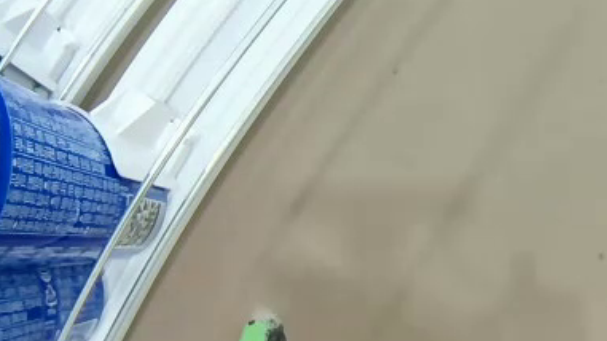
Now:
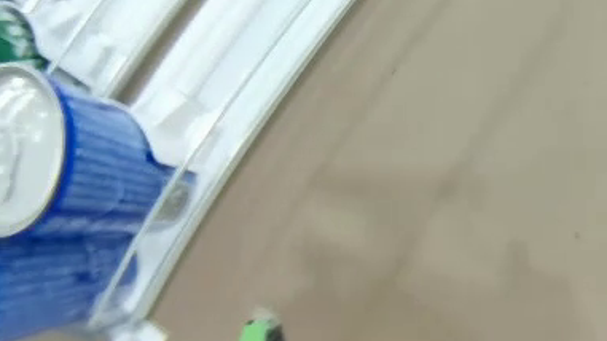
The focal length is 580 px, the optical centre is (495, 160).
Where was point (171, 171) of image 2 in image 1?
[136, 186]
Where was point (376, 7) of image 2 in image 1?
[373, 0]
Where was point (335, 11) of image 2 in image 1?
[327, 4]
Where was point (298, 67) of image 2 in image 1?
[285, 67]
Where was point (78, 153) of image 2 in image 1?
[21, 165]
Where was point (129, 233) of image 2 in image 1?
[90, 260]
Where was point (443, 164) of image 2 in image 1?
[451, 178]
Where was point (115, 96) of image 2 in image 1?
[78, 101]
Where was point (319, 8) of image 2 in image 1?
[309, 1]
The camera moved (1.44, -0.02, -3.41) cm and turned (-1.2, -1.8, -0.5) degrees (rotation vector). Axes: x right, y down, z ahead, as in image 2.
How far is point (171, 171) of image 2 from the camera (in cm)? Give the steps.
Match in image 1: (136, 186)
Lens distortion: too large to triangulate
Depth by eye ≈ 21.6 cm
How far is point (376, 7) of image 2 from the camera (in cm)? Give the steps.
Match in image 1: (373, 0)
Lens distortion: too large to triangulate
Depth by eye ≈ 29.3 cm
